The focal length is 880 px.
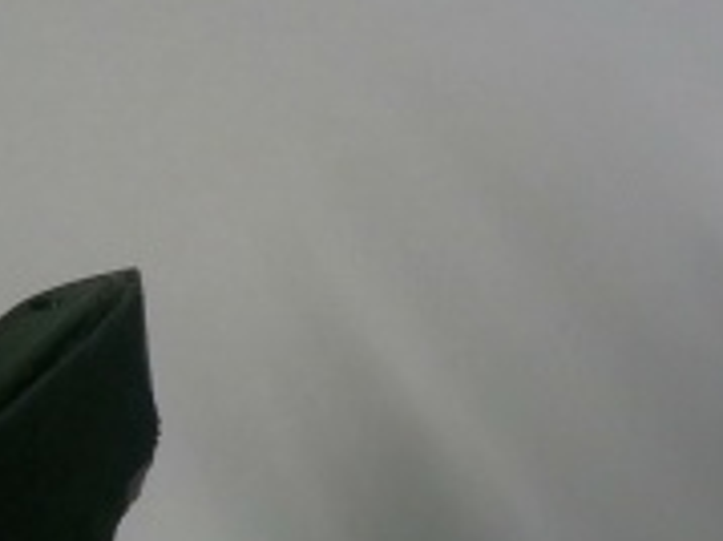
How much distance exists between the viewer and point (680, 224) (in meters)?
0.189

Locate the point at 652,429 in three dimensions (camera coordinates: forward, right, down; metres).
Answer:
(0.167, 0.057, 0.031)

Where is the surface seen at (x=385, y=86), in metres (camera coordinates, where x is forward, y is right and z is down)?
(0.220, 0.006, -0.046)

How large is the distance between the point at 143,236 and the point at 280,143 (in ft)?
0.128

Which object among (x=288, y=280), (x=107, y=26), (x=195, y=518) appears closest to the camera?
(x=195, y=518)

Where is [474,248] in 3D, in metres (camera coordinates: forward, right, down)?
(0.193, 0.025, -0.005)

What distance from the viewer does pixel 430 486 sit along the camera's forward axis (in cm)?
16.7

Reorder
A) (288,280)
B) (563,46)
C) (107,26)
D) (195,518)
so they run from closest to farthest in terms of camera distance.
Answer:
(195,518)
(288,280)
(563,46)
(107,26)

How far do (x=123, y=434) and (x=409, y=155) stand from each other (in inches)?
5.28

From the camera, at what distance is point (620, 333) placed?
0.178m

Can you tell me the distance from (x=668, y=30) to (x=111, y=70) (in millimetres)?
144

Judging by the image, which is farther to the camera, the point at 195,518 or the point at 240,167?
the point at 240,167

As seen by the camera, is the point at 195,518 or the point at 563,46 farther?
the point at 563,46

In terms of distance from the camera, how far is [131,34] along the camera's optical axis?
0.785 feet

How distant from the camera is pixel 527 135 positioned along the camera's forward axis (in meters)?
0.207

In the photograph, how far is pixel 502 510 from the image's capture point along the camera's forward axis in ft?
0.535

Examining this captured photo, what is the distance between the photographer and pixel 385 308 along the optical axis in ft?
0.617

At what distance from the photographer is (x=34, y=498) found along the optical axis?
0.235 ft

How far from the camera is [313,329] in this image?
18.8 cm

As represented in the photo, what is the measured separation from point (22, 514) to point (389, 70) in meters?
0.171

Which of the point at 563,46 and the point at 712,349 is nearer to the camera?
the point at 712,349

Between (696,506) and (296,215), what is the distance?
0.105 metres
